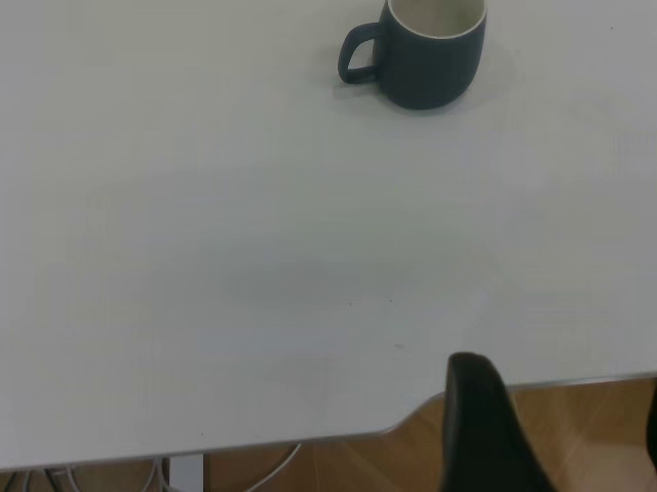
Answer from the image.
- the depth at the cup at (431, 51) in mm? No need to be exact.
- 498 mm
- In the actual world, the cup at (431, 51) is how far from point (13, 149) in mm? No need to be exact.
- 361 mm
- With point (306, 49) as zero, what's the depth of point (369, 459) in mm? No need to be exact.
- 943 mm
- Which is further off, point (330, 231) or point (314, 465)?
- point (314, 465)
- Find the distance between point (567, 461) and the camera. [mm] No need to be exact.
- 1565 mm
